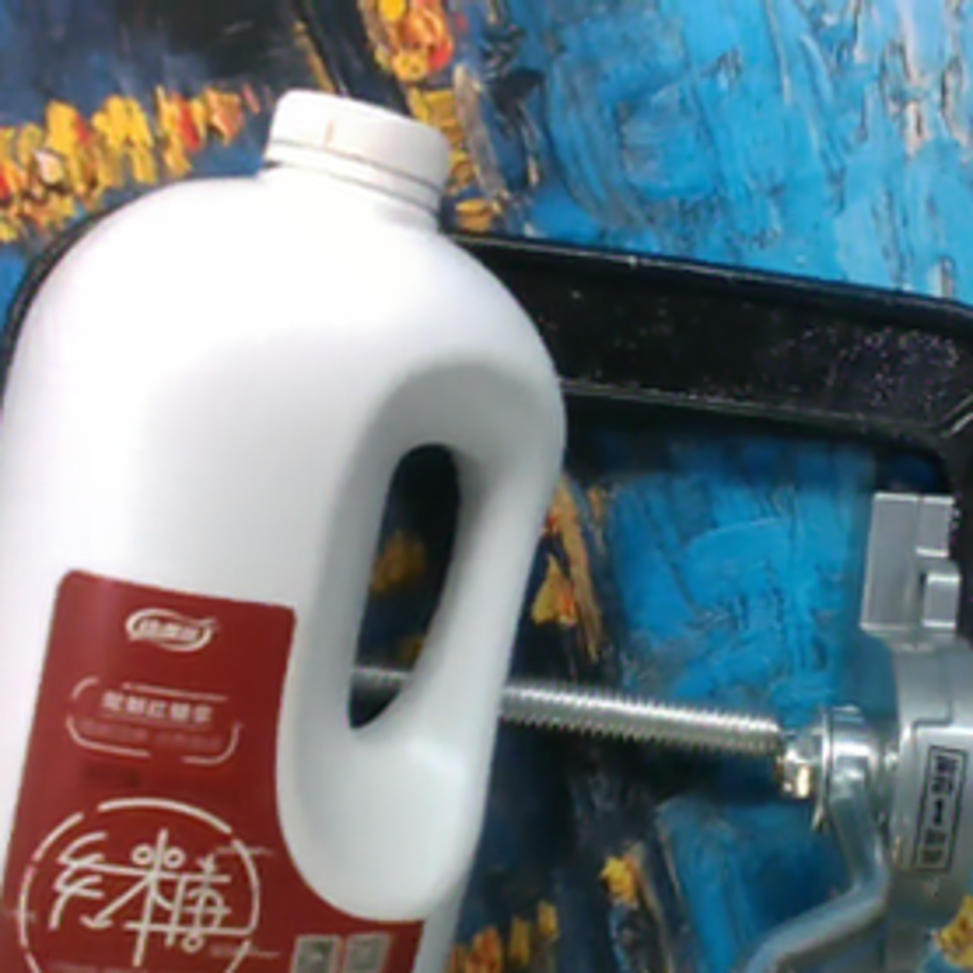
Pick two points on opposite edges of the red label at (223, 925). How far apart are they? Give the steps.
Actual size ≈ 8.9 cm
Endpoints: (6, 885), (415, 962)
Apparent size = √((415 − 6)² + (962 − 885)²) = 416 px
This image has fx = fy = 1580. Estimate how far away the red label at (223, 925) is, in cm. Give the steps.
Distance from the camera = focal length × actual size ÷ apparent size = 1580 × 8.9 ÷ 416 = 33.8 cm
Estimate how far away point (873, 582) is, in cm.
42.2
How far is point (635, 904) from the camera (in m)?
0.446
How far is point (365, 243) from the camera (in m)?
0.339
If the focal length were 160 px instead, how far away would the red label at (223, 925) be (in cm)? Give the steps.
Distance from the camera = focal length × actual size ÷ apparent size = 160 × 8.9 ÷ 416 = 3.4 cm
